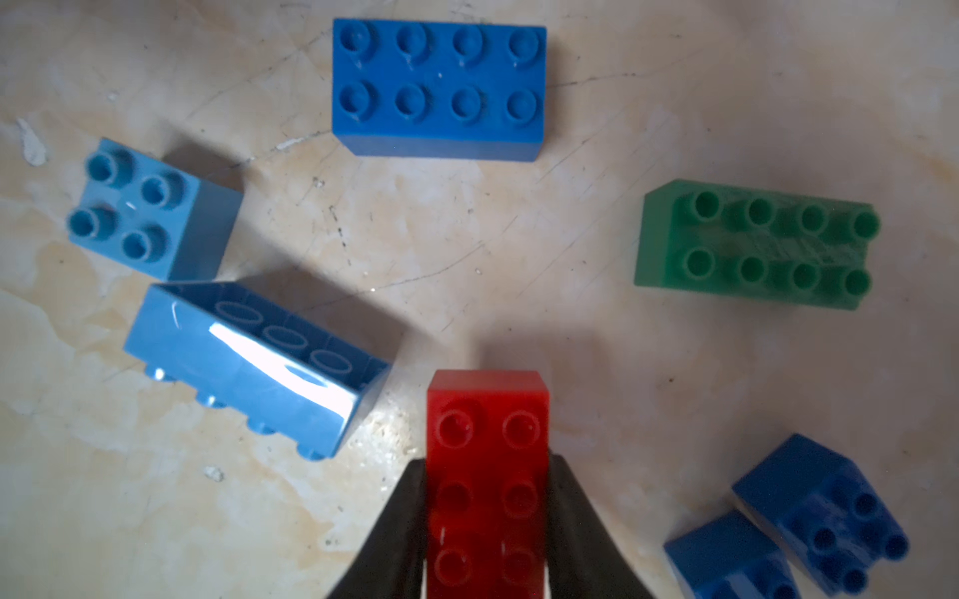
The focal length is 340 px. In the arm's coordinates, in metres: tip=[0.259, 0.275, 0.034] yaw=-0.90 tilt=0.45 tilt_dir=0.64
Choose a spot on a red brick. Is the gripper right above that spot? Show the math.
Red brick: at (487, 415)
Where the gripper would land: (483, 487)
Error right in the picture ≈ 0.000 m
Error up in the picture ≈ 0.023 m
Picture right, in the arm's axes = (cos(yaw), sin(yaw)) = (cos(-0.90), sin(-0.90)) = (0.622, -0.783)
Picture up, in the arm's axes = (-sin(yaw), cos(yaw)) = (0.783, 0.622)
Move = error right · picture right + error up · picture up = 0.000 · (0.622, -0.783) + 0.023 · (0.783, 0.622) = (0.018, 0.014) m
Target = tip + move = (0.259, 0.275) + (0.018, 0.014) = (0.277, 0.289) m
Distance to move = √(0.018² + 0.014²) = 0.023 m
Lined up (within 0.02 m)? 0.023 ≥ 0.02, so no
